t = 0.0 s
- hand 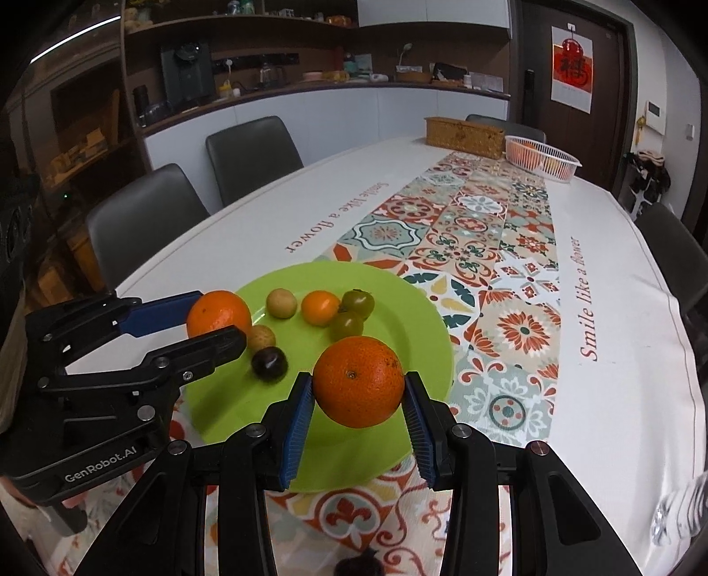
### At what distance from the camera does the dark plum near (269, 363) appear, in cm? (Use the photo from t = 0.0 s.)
19.3 cm

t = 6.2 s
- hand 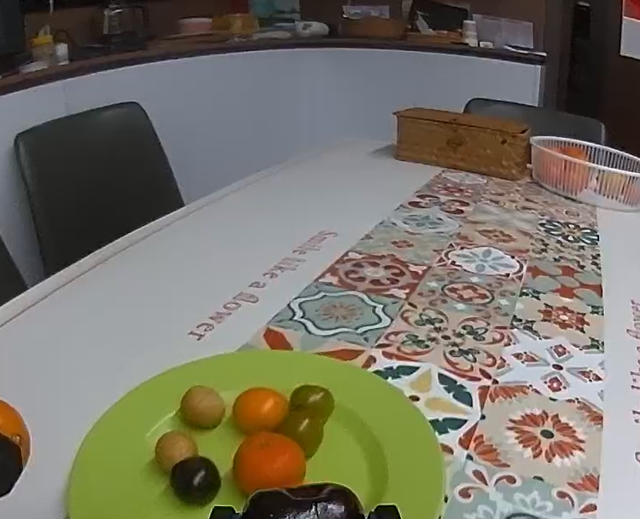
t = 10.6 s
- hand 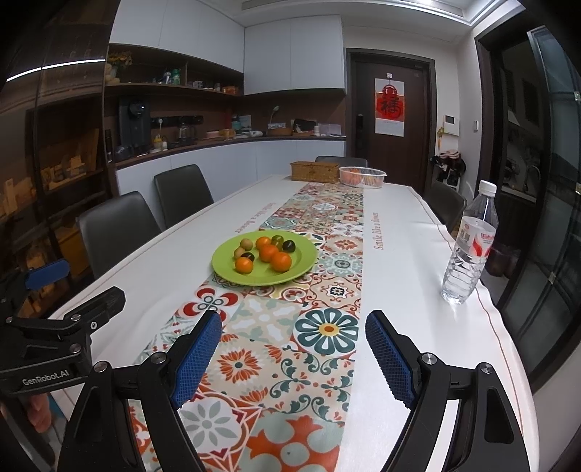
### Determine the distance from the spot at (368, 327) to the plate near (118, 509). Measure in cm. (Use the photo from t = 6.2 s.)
26.4 cm

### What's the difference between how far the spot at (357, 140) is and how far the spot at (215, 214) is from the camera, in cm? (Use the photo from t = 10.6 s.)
146.9 cm

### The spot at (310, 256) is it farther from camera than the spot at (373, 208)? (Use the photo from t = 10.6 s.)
No

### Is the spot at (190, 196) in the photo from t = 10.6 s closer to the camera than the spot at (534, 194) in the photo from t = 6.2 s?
No

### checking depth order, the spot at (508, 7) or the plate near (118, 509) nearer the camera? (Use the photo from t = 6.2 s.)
The plate near (118, 509)

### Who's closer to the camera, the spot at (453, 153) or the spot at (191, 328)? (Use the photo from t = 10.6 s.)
The spot at (191, 328)

